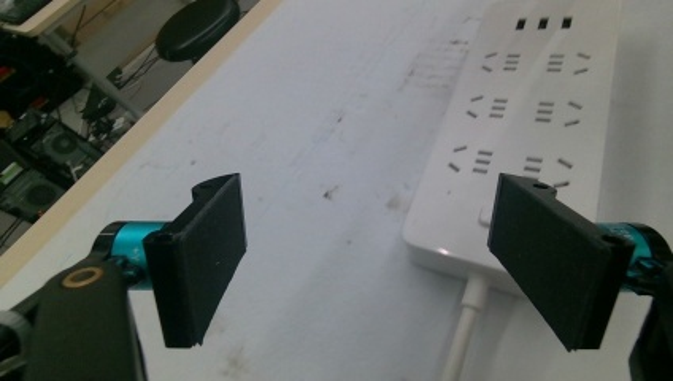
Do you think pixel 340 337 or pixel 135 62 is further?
pixel 135 62

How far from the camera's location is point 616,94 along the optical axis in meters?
0.23

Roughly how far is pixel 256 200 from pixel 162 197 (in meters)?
0.10

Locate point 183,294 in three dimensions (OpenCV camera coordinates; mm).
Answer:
(-32, 22, 71)

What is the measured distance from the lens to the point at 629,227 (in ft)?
0.27

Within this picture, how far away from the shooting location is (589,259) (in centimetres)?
6.9

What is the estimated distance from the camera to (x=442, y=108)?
266mm

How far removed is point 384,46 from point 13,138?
1.53 m

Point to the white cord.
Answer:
(465, 316)

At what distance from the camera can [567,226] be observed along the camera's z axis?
76mm

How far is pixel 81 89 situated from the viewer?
2263mm

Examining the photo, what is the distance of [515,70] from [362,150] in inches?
4.59

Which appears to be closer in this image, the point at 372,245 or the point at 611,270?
the point at 611,270

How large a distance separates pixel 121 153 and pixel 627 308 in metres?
0.47

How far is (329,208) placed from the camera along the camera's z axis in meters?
0.25

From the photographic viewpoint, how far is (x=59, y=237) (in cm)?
33.9

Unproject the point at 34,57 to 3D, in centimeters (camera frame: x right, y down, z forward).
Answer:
(-182.0, -79.9, 205.9)

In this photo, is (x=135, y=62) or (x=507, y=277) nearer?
(x=507, y=277)
